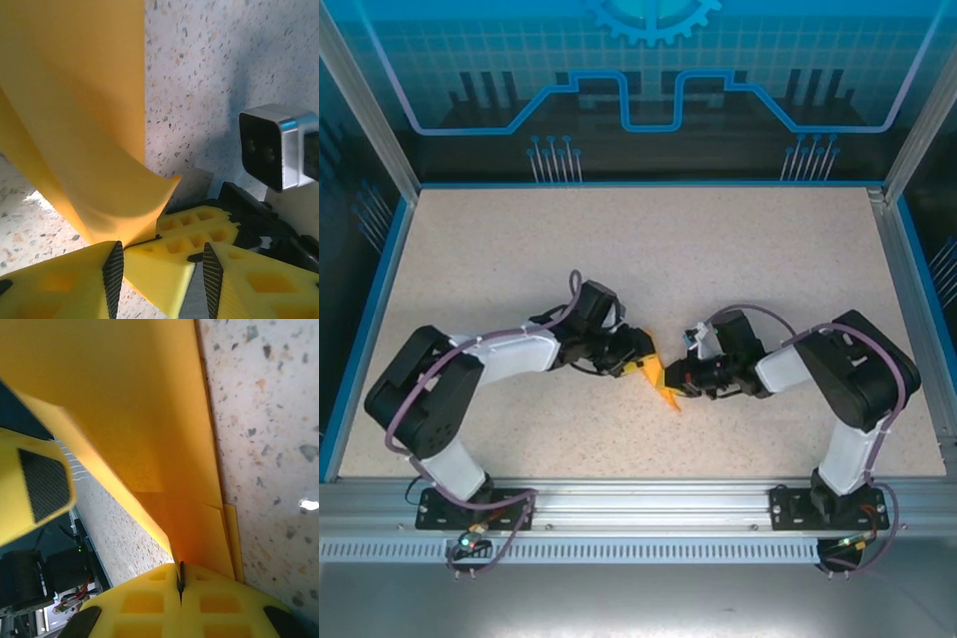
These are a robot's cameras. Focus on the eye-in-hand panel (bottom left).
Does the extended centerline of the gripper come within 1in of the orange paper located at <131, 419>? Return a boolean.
False

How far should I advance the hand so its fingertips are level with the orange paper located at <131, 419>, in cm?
Roughly 1.1cm.

